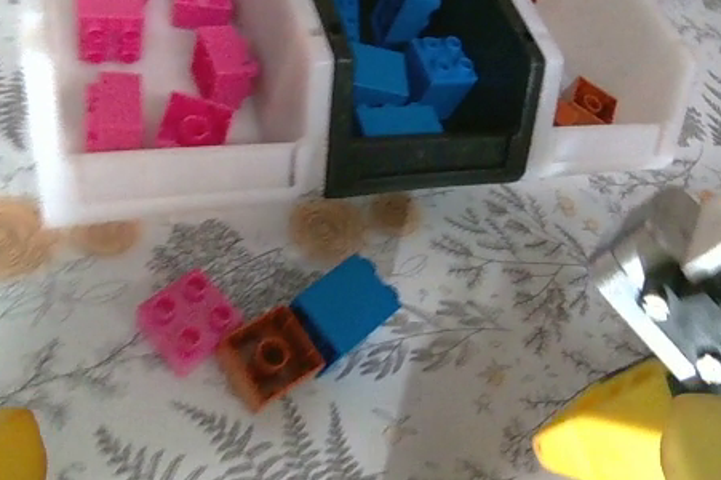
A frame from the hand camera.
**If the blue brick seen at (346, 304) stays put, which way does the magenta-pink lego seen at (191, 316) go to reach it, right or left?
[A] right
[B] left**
[A]

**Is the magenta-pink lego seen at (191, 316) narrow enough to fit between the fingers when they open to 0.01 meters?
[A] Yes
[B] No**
[B]

